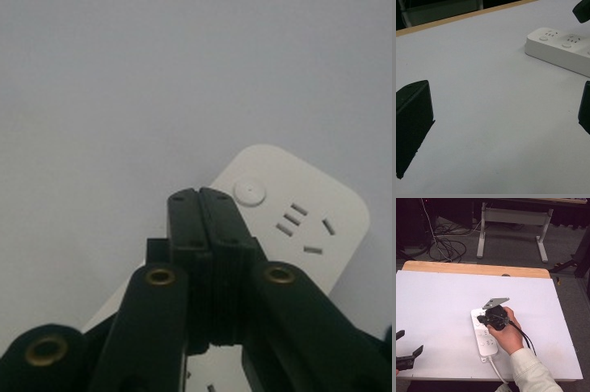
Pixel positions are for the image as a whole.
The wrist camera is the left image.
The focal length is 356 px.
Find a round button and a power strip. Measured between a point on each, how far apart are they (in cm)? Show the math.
Round button: pixel (252, 193), depth ≈ 16.2 cm
Power strip: pixel (303, 221), depth ≈ 15.6 cm
Difference across the image ≈ 2.4 cm
Depth difference = 16.2 - 15.6 = 0.6 cm
Total distance = sqrt(difference across the image^2 + depth difference^2) = sqrt(2.4^2 + 0.6^2) = 2.5 cm
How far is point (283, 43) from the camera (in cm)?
26.2
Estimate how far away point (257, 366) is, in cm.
6.9
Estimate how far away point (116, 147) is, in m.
0.220
